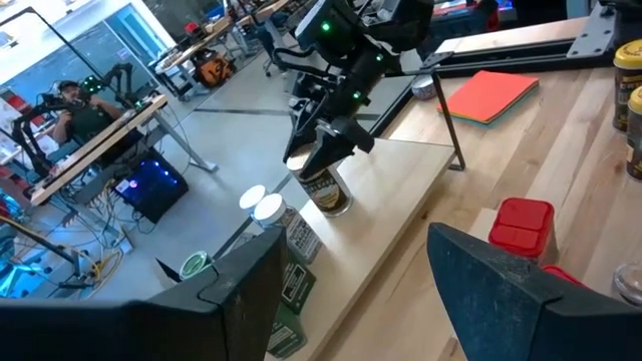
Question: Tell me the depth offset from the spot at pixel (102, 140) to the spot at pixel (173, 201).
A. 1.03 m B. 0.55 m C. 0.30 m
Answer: B.

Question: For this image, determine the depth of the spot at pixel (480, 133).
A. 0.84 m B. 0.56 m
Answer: B.

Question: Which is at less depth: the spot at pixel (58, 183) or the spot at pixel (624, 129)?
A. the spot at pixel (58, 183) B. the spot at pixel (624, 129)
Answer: B.

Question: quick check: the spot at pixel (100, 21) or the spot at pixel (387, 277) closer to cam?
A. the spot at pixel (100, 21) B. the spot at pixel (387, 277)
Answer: B.

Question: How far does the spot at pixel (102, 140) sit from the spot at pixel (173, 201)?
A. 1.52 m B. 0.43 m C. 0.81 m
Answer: C.

